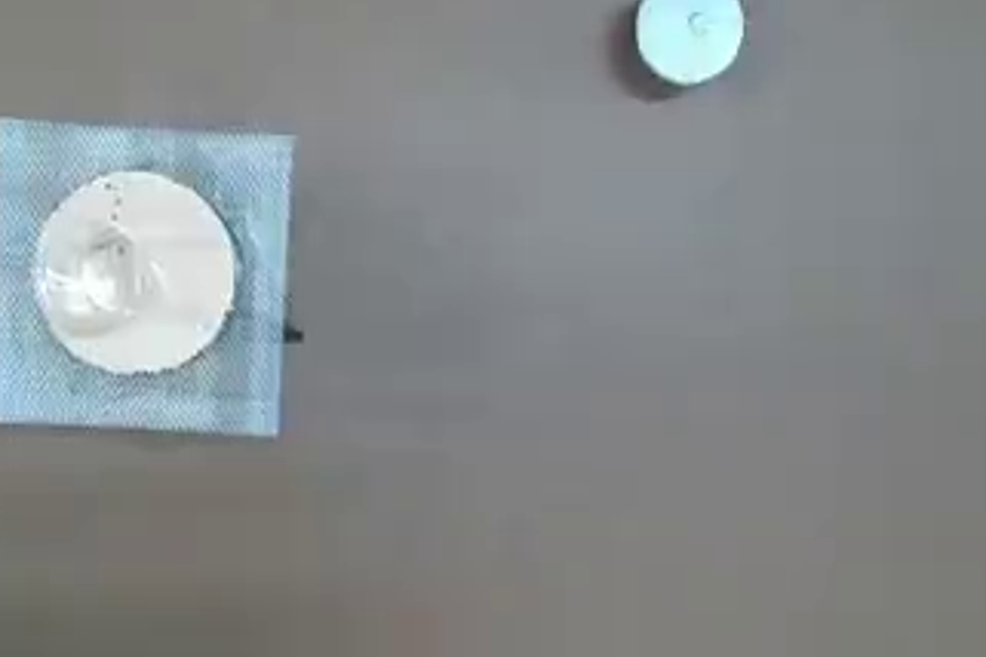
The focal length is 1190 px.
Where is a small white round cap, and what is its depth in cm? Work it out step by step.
Pixel: (686, 26)
Edge pixels: (634, 30), (744, 30)
Span in pixels = 744 - 634 = 110 px
True span: about 5.3 cm
Depth = focal length * true span / span in pixels = 1190 * 5.3 / 110 = 57.3 cm
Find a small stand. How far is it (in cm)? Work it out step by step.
Pixel: (139, 271)
Edge pixels: (133, 173), (133, 373)
Span in pixels = 373 - 173 = 200 px
True span: about 8.3 cm
Depth = focal length * true span / span in pixels = 1190 * 8.3 / 200 = 49.4 cm
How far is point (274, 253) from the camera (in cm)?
49.8
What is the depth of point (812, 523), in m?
0.625
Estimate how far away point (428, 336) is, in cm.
62.0
